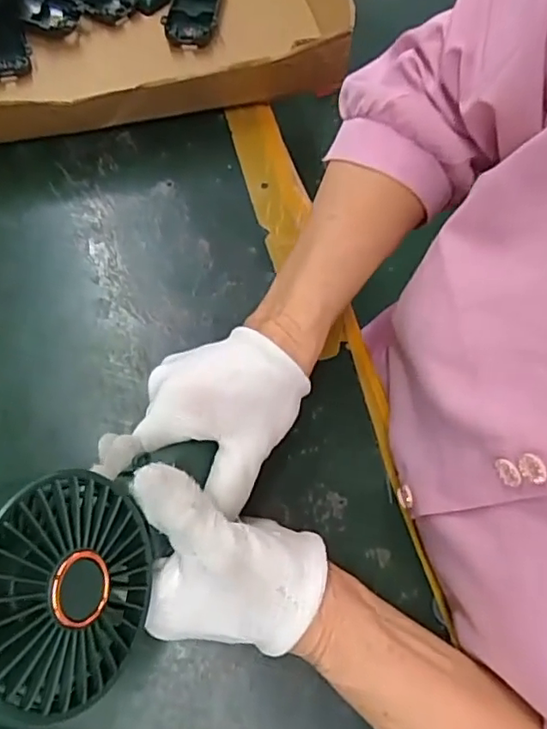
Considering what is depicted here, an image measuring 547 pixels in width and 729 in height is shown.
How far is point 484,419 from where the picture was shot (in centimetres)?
27.2

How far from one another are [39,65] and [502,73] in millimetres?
408

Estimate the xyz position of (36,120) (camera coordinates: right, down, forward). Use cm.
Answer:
(-19.2, -19.6, 42.9)

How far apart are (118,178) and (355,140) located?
0.648 ft

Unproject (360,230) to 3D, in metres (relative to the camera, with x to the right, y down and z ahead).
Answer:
(0.048, -0.081, 0.350)

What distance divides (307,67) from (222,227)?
0.509 feet

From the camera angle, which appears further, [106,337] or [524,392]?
[106,337]

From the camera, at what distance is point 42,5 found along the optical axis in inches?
19.91

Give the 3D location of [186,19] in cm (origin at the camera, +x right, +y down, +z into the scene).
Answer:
(-8.5, -32.7, 52.4)

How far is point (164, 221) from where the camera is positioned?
0.440 m

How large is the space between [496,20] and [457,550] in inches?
10.40

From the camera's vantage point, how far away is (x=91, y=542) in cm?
21.9

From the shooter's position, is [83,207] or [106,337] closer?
[106,337]

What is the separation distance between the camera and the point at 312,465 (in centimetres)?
36.5

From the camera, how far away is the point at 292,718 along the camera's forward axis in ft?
1.016

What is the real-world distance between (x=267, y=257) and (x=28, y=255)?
183mm

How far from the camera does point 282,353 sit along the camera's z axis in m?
0.316

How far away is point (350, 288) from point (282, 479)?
0.124 meters

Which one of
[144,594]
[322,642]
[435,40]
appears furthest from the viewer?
[435,40]

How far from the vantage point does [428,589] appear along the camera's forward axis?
0.339 meters

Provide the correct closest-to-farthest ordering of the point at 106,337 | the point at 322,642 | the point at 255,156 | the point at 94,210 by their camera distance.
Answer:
the point at 322,642 → the point at 106,337 → the point at 94,210 → the point at 255,156

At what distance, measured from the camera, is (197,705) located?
11.92 inches

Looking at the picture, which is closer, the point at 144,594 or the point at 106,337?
the point at 144,594
